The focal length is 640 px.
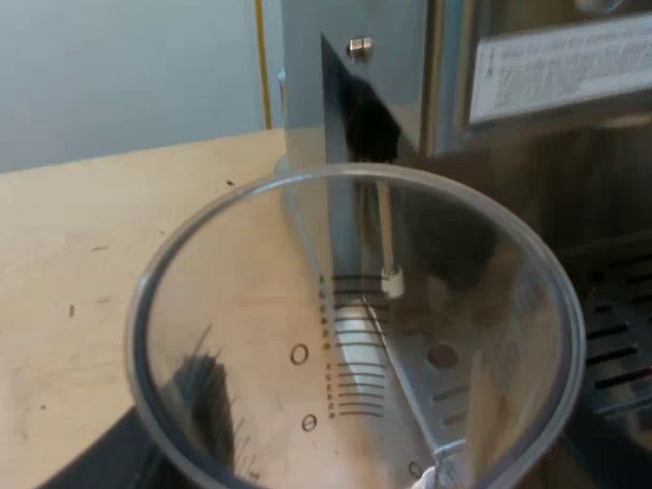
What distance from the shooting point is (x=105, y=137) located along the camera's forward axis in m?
1.094

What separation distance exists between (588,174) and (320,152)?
0.158 metres

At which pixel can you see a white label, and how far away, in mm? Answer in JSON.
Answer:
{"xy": [565, 65], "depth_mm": 188}

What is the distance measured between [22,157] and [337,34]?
0.955 m

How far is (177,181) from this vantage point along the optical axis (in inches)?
22.79

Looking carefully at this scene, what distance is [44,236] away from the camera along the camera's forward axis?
1.735 feet

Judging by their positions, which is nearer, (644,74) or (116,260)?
(644,74)

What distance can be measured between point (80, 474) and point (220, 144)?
56.2 cm

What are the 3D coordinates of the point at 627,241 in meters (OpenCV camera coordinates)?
(0.190, -0.002, 0.410)

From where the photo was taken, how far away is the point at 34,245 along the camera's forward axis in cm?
52.1

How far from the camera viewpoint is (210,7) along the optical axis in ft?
3.323

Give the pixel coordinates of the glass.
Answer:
(352, 340)

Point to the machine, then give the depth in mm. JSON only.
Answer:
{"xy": [405, 72], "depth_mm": 197}

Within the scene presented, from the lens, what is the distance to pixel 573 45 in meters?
0.185

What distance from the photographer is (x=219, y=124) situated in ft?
3.747

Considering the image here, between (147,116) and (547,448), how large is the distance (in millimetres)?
1086

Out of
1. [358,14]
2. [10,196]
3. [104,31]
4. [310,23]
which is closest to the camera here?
[358,14]

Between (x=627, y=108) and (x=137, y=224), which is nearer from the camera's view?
(x=627, y=108)

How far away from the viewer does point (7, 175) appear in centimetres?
59.8

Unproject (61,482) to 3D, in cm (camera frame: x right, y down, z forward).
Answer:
(-3.1, 2.8, 7.6)
